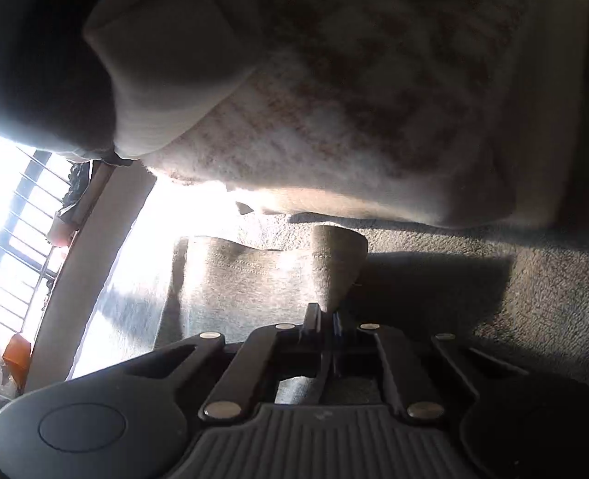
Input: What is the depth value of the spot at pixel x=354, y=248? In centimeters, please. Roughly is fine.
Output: 14 centimeters
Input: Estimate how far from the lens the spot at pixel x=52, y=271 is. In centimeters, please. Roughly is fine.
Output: 193 centimeters
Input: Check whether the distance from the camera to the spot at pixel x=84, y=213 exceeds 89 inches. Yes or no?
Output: no
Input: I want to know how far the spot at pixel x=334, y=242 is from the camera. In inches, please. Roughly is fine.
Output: 6 inches
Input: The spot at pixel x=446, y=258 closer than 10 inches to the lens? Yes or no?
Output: yes
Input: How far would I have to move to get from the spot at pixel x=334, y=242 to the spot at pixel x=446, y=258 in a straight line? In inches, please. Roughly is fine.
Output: 2 inches
